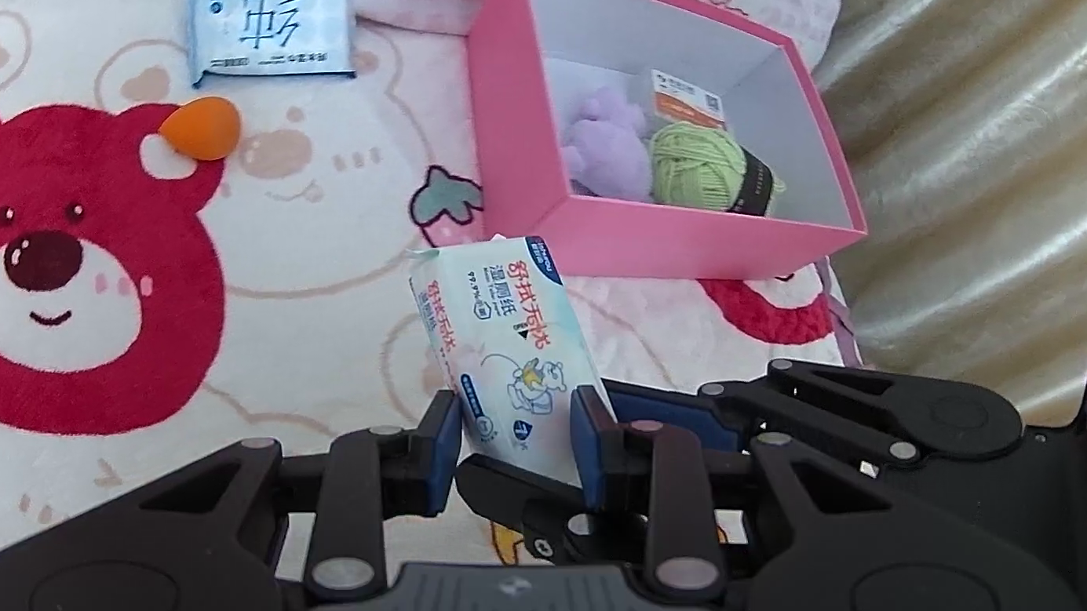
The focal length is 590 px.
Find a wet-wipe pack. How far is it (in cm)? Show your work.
Location: (499, 349)
Edge pixels: (450, 388), (583, 335)
Apparent size = √((583 − 450)² + (388 − 335)²) = 143 px
Real size ≈ 4.1 cm
Depth = focal length × real size / apparent size = 590 × 4.1 / 143 = 16.9 cm
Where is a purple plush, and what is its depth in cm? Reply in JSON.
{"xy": [605, 137], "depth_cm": 41.6}
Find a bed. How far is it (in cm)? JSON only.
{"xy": [75, 490], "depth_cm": 22.4}
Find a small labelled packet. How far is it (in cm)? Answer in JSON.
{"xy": [687, 98], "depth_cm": 48.1}
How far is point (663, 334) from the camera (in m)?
0.417
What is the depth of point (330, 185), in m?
0.359
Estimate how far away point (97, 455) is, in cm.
23.8
